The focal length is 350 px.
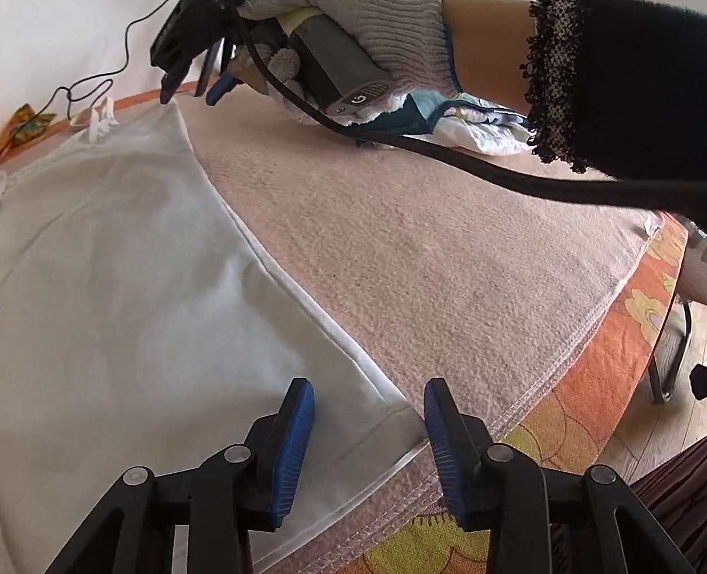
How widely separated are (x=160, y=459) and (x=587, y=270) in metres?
0.27

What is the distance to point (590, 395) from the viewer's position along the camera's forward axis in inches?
5.58

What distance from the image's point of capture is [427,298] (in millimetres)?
172

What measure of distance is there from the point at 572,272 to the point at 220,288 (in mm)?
219

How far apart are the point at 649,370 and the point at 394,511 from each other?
76.5cm

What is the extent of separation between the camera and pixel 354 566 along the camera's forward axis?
8.7 cm

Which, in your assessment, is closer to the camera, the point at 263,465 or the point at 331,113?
the point at 263,465

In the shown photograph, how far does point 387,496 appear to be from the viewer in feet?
0.34

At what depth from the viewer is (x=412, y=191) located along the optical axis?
243mm

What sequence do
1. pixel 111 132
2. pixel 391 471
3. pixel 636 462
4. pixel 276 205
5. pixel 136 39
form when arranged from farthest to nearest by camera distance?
pixel 636 462 > pixel 136 39 > pixel 111 132 > pixel 276 205 > pixel 391 471

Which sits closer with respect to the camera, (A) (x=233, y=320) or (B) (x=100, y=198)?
(A) (x=233, y=320)

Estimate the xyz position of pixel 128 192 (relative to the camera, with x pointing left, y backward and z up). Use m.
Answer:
(0.153, -0.196, 0.065)

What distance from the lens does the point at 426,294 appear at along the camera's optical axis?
17.3 centimetres

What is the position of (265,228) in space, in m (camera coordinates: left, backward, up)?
(0.050, -0.194, 0.034)

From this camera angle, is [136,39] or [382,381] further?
[136,39]

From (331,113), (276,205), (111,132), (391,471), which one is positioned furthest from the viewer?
(111,132)

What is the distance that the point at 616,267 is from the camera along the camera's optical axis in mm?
225

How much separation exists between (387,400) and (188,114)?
36.3cm

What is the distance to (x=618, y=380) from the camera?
0.15 m

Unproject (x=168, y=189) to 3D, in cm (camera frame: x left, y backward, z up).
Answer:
(11.7, -19.4, 6.2)

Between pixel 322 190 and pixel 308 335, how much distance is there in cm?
12.0

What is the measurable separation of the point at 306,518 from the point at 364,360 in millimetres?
65

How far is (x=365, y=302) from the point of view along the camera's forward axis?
165mm
